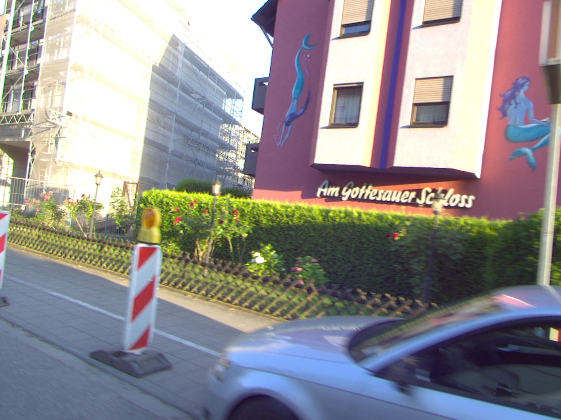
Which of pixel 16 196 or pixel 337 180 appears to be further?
pixel 16 196

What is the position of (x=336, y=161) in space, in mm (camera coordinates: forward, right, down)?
(12502, 1758, -1464)

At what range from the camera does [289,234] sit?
1032 cm

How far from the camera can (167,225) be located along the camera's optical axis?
1323cm

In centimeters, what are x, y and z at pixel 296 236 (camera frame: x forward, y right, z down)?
(1015, 41, 65)

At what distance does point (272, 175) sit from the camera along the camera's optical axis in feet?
50.9

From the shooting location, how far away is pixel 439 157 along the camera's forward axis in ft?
35.1

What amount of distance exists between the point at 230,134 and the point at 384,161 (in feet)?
69.1

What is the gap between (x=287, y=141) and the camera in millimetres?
15306

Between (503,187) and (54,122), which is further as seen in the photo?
(54,122)

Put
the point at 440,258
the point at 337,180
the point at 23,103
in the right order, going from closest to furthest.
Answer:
the point at 440,258
the point at 337,180
the point at 23,103

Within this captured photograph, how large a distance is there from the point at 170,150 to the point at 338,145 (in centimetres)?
1453

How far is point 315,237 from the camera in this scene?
9.74 m

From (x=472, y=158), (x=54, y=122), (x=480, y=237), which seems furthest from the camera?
(x=54, y=122)

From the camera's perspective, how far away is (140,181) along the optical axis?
2239cm

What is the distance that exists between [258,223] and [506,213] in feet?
22.6

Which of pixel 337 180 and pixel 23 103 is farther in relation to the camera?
pixel 23 103

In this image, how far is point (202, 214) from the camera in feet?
40.5

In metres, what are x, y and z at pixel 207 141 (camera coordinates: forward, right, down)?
(28.43, -4.88, -4.46)

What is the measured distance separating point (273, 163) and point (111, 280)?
804 cm

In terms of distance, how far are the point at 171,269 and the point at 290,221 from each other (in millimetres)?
3130

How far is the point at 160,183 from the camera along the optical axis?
23972 mm

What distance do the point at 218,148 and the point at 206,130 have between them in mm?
1693
